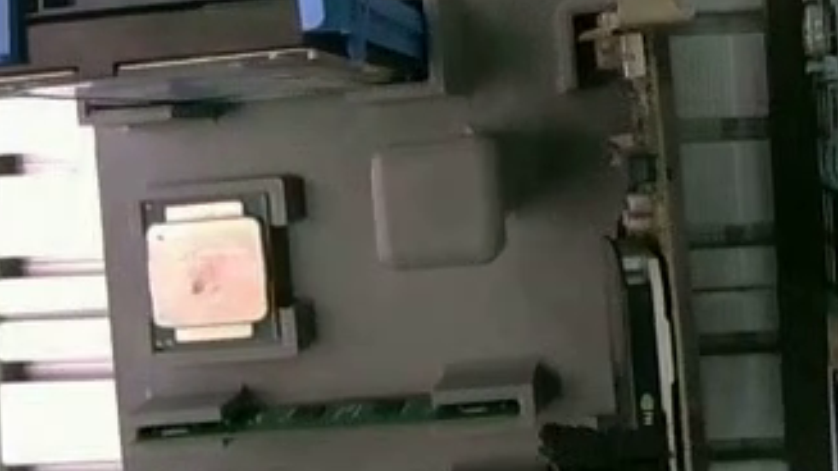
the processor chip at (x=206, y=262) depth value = 361 millimetres.
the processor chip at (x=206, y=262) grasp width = 42 millimetres.
